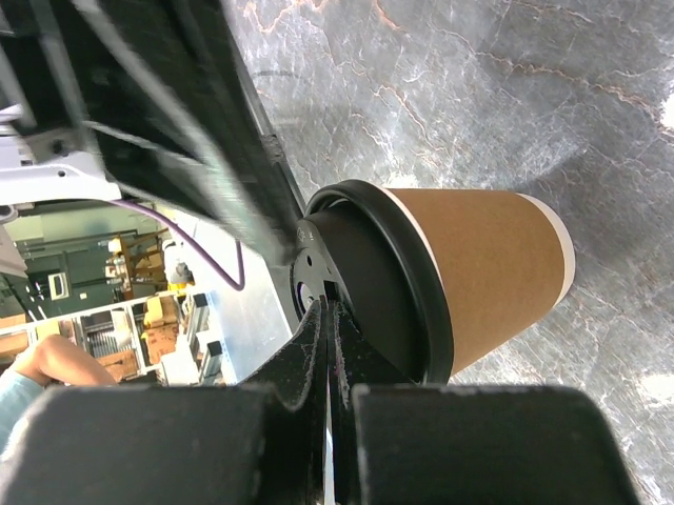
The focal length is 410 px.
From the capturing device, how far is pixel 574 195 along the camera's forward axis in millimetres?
172

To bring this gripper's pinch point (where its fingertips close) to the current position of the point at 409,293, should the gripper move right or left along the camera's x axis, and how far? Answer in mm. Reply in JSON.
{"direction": "right", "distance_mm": 24}

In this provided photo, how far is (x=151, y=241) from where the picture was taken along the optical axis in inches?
177.14

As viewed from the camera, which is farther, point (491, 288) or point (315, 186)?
point (315, 186)

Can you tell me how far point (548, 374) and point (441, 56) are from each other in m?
0.172

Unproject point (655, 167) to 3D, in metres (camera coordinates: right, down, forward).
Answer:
(0.114, -0.031, 0.145)

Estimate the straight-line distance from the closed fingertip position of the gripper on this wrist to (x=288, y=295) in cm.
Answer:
31.9

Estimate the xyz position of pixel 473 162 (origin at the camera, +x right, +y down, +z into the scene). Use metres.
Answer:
(0.072, -0.047, 0.214)

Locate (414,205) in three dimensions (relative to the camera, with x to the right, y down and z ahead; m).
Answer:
(0.026, -0.016, 0.135)

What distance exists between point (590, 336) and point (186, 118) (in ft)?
0.591

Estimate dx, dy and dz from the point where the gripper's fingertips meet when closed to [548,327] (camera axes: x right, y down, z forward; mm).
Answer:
(103, 15, 45)

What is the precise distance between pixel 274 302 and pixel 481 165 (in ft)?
1.161

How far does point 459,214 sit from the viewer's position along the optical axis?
145 millimetres

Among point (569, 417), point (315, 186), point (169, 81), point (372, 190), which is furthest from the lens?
point (315, 186)

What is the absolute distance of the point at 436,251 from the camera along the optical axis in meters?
0.127

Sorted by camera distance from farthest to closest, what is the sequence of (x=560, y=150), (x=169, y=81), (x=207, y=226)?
1. (x=207, y=226)
2. (x=560, y=150)
3. (x=169, y=81)

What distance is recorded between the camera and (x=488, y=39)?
19.3 centimetres

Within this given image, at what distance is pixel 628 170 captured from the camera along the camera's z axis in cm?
15.3

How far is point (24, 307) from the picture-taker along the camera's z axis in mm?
3554

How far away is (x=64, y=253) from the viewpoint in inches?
153.17

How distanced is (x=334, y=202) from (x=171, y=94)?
0.063 m

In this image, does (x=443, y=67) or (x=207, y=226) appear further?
(x=207, y=226)

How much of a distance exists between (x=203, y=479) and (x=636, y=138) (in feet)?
0.584

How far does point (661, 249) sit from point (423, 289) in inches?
3.82

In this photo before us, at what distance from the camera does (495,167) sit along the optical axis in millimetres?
203

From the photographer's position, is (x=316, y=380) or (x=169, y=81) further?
(x=169, y=81)

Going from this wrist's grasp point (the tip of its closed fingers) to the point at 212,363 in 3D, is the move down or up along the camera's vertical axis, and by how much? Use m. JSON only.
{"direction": "down", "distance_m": 0.208}
